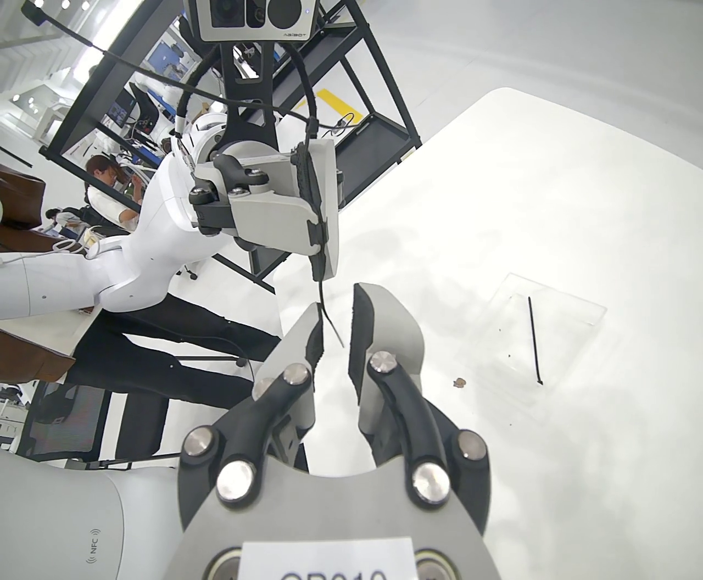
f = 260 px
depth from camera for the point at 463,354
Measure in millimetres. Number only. 314
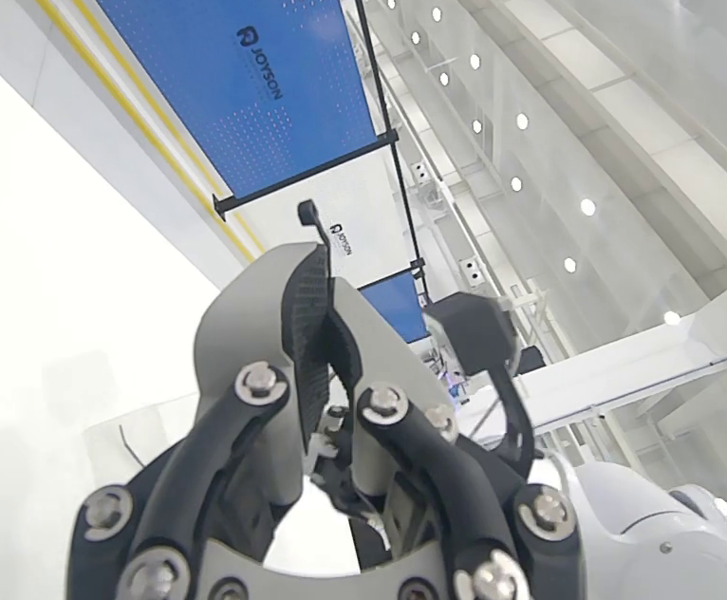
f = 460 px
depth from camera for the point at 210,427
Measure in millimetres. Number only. 81
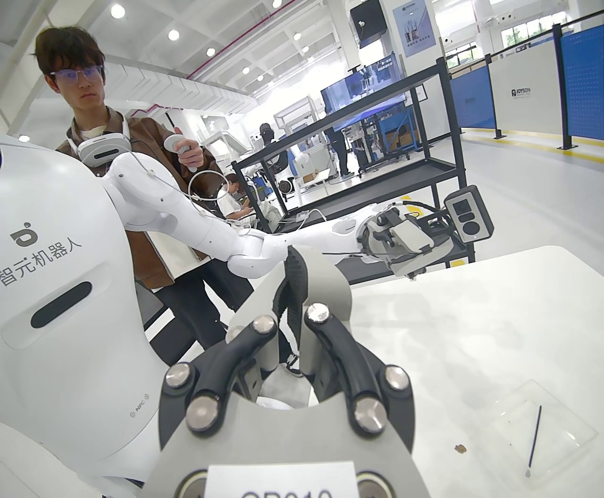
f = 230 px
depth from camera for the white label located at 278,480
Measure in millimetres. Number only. 46
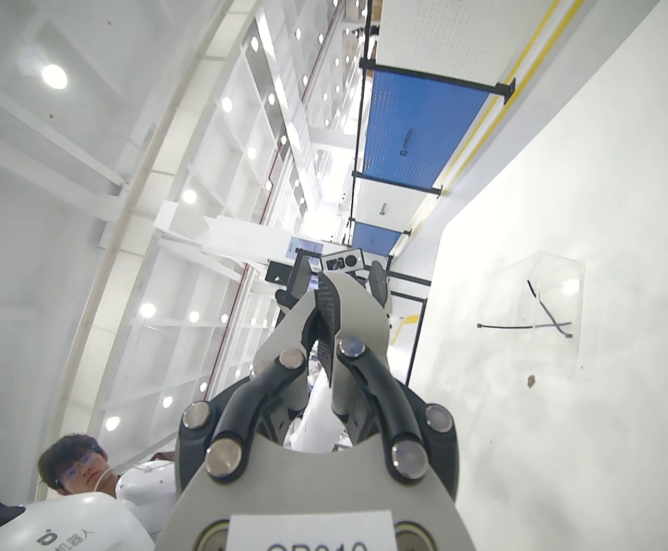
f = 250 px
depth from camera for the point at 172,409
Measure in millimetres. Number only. 3801
